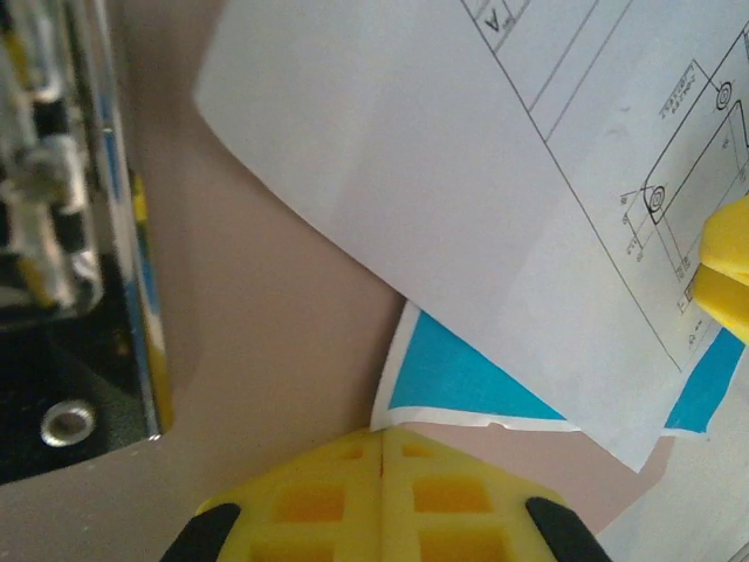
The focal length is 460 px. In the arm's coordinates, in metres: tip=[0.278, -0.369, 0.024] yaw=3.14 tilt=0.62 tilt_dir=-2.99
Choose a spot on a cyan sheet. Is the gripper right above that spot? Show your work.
Cyan sheet: pixel (468, 382)
Spot straight below the gripper: (375, 444)
Offset right in the picture ≈ 0.025 m
Offset up in the picture ≈ 0.006 m
Picture right, in the arm's axes = (cos(yaw), sin(yaw)) = (cos(3.14), sin(3.14)) = (-1.000, 0.002)
Picture up, in the arm's axes = (-sin(yaw), cos(yaw)) = (-0.002, -1.000)
Move = offset right × picture right + offset up × picture up = 0.025 × (-1.000, 0.002) + 0.006 × (-0.002, -1.000) = (-0.025, -0.006) m
Target = tip + move = (0.278, -0.369) + (-0.025, -0.006) = (0.253, -0.375) m
Length of the move = √((-0.025)² + (-0.006)²) = 0.026 m
Lined up (within 0.02 m)? 0.026 ≥ 0.02, so no
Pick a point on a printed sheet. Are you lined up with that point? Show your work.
Printed sheet: pixel (468, 176)
Spot straight below the gripper: (375, 444)
Offset right in the picture ≈ 0.021 m
Offset up in the picture ≈ 0.053 m
Picture right, in the arm's axes = (cos(yaw), sin(yaw)) = (cos(3.14), sin(3.14)) = (-1.000, 0.002)
Picture up, in the arm's axes = (-sin(yaw), cos(yaw)) = (-0.002, -1.000)
Move = offset right × picture right + offset up × picture up = 0.021 × (-1.000, 0.002) + 0.053 × (-0.002, -1.000) = (-0.021, -0.053) m
Target = tip + move = (0.278, -0.369) + (-0.021, -0.053) = (0.257, -0.422) m
Length of the move = √((-0.021)² + (-0.053)²) = 0.057 m
Lined up (within 0.02 m)? 0.057 ≥ 0.02, so no
